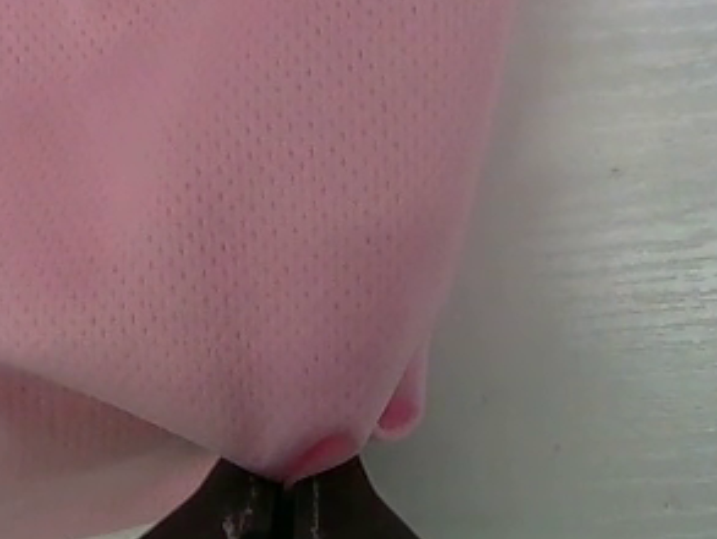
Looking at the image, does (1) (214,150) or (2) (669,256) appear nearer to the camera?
(1) (214,150)

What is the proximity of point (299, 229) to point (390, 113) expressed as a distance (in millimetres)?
17

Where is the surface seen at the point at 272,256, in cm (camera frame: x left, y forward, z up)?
(1.0, 11.7, 0.2)

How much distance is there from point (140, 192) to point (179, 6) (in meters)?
0.023

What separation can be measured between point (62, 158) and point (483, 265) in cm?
5.9

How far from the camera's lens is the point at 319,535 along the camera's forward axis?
94 mm

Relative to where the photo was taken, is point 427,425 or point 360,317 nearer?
point 360,317

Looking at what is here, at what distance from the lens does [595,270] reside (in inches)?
5.41

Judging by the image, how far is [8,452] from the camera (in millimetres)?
135

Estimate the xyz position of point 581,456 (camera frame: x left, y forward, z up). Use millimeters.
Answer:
(-34, 146, -28)

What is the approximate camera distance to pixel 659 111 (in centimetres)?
13.0

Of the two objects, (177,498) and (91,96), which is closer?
(91,96)

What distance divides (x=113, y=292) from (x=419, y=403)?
0.050m

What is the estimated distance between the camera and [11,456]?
0.445ft

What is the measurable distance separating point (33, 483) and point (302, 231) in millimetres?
59

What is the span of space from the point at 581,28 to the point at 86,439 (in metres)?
0.087

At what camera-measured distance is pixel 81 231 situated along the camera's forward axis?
12.0cm

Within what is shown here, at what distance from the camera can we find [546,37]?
0.422 ft

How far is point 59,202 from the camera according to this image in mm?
121

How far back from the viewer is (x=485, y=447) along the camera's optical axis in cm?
14.7

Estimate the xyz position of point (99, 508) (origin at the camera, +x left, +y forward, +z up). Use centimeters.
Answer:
(4.0, 14.5, -3.6)
